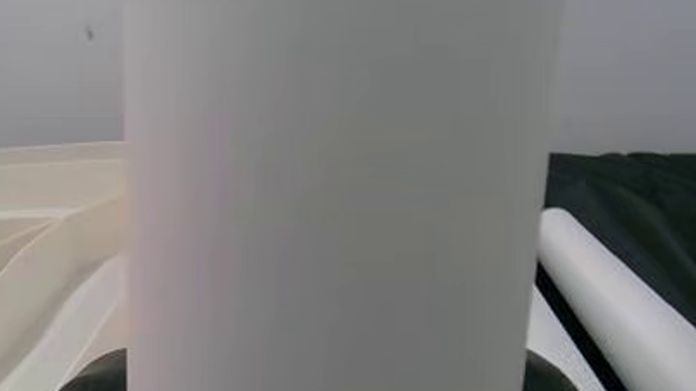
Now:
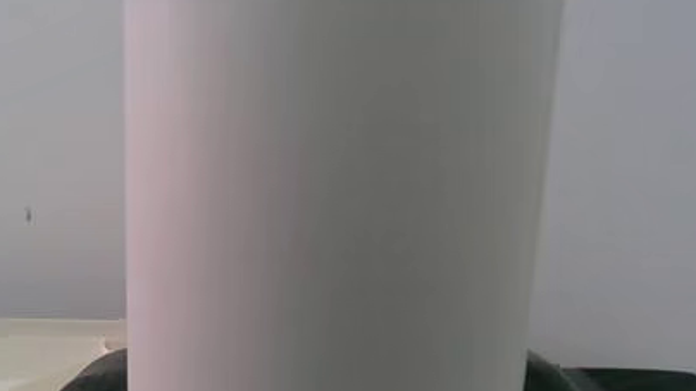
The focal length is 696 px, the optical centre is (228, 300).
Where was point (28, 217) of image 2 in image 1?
[89, 33]
